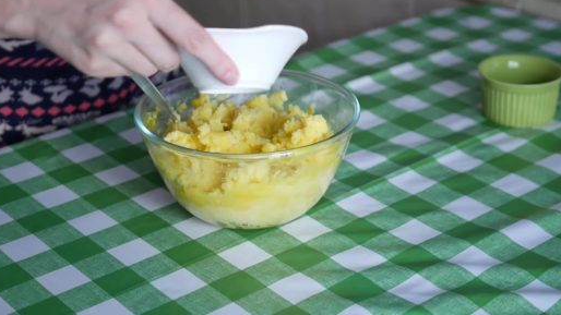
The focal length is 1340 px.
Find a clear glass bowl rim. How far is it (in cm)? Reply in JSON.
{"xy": [253, 155], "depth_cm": 120.2}
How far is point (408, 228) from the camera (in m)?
1.263
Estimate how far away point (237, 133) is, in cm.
126.0
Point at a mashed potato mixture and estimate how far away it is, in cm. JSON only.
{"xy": [255, 172], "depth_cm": 121.4}
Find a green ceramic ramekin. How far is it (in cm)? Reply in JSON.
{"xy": [520, 89], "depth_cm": 143.3}
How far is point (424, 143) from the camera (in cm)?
143.5
